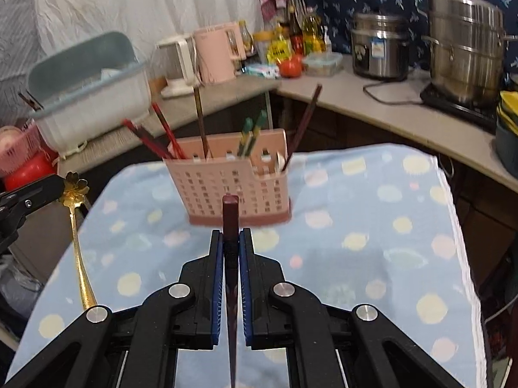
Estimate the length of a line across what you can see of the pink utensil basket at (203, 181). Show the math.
Real size ≈ 18.0 cm
Opposite edges: (175, 186), (287, 176)
Size in pixels = √((287 - 175)² + (186 - 176)²) = 112 px
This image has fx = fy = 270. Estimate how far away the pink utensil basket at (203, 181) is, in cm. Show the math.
Depth = focal length × real size / size in pixels = 270 × 18.0 / 112 = 43.4 cm
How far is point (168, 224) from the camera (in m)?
0.490
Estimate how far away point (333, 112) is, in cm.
90.0
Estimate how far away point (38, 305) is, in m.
0.356
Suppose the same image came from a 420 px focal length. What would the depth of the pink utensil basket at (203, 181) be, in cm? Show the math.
Depth = focal length × real size / size in pixels = 420 × 18.0 / 112 = 67.5 cm
